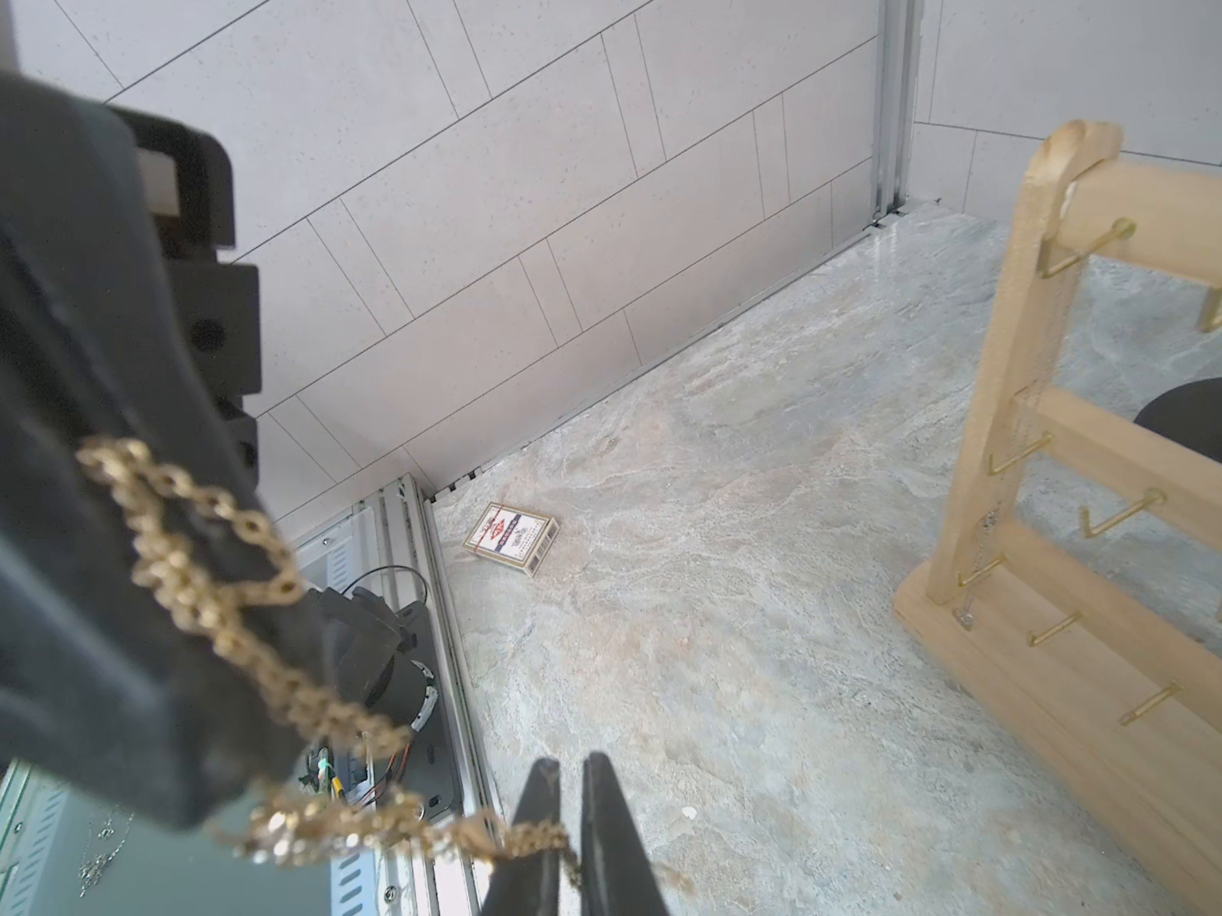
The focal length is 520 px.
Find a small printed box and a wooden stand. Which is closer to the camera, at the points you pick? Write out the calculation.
Small printed box: at (511, 536), depth ≈ 54.9 cm
Wooden stand: at (1044, 632), depth ≈ 26.2 cm
Comparison: 26.2 < 54.9
Answer: wooden stand
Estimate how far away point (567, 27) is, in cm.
50.3
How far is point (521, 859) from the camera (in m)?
0.069
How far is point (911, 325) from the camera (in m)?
0.535
